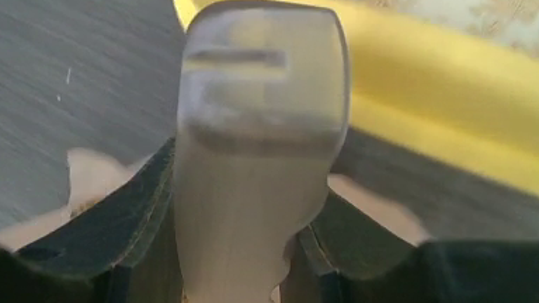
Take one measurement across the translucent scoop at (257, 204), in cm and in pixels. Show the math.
Physical size ≈ 2.6 cm
Opposite edges: (175, 199), (320, 208)
Size in the image = √((320 - 175)² + (208 - 199)²) = 145 px
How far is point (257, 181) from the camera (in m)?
0.093
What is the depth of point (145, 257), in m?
0.078
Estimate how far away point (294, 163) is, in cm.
9.1
